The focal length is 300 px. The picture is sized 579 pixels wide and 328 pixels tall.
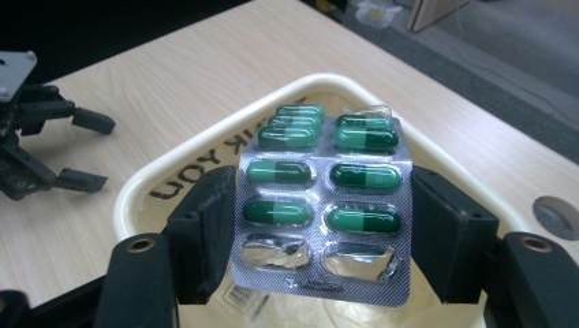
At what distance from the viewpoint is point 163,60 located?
43.5 centimetres

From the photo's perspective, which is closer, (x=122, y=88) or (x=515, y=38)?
(x=122, y=88)

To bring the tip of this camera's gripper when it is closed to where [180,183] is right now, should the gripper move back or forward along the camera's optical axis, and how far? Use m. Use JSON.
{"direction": "forward", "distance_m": 0.062}

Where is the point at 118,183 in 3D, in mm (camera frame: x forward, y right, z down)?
(320, -185, 22)

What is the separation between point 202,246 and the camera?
2.71 inches

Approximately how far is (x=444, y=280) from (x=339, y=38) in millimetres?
461

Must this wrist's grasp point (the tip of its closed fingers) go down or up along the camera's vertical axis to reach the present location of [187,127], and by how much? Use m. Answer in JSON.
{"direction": "up", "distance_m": 0.051}

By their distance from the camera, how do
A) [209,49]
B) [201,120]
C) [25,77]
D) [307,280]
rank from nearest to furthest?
1. [307,280]
2. [25,77]
3. [201,120]
4. [209,49]

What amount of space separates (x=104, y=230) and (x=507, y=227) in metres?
0.32

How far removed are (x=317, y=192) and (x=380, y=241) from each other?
0.078 ft

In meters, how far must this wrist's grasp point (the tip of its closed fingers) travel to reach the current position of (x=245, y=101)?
0.30

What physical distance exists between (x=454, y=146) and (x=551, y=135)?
122.3 centimetres

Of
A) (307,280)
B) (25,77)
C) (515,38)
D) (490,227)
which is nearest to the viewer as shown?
(490,227)

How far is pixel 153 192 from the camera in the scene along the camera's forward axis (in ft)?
0.53

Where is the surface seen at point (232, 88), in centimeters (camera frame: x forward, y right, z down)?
(40.5, -7.7, -10.3)

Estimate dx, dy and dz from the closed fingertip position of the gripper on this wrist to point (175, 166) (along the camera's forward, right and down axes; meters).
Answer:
(0.051, -0.071, -0.005)

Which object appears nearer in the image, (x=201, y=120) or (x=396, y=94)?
(x=201, y=120)

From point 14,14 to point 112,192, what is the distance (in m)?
0.60

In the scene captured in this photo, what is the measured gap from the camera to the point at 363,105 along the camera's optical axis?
7.10 inches

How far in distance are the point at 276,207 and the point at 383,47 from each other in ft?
5.27

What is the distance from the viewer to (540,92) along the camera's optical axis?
134.3 cm

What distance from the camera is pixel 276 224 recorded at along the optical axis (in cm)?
9.3

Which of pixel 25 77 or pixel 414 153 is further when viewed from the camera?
pixel 25 77

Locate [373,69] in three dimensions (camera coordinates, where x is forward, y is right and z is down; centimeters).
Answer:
(43.2, 12.3, -13.8)

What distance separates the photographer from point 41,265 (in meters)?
0.27

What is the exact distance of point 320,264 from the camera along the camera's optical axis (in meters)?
0.09

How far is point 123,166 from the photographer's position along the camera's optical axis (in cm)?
33.3
